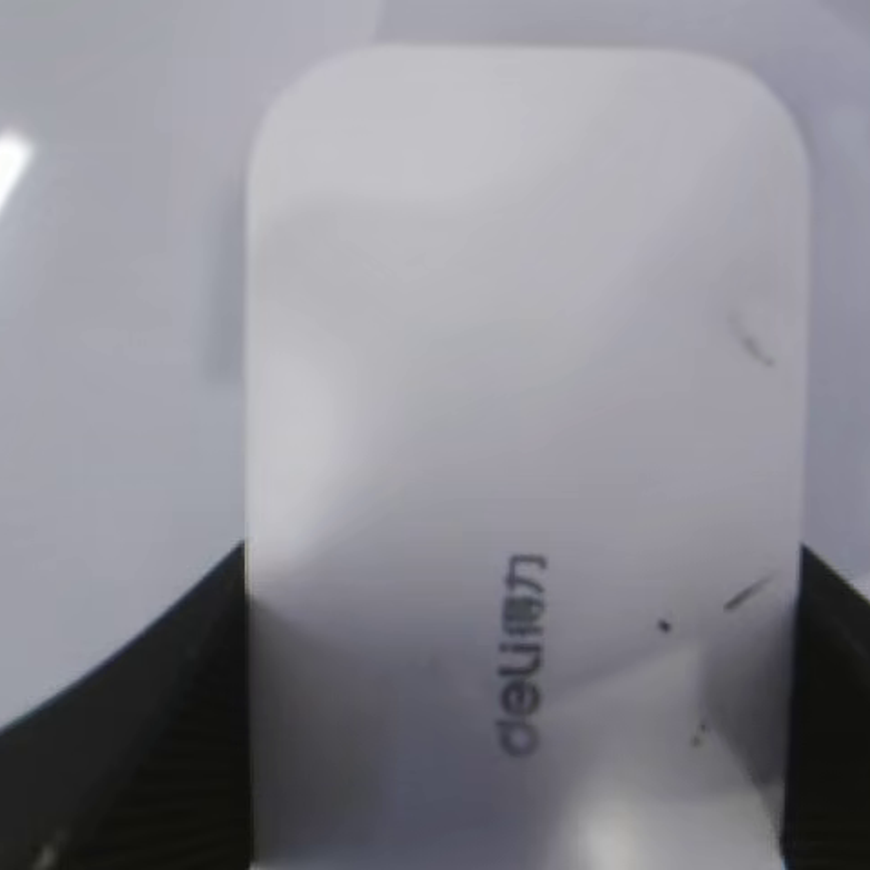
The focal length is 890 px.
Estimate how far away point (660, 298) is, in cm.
9.5
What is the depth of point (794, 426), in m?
0.096
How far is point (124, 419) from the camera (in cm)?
13.1
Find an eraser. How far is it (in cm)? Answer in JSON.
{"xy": [521, 454], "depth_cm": 9.5}
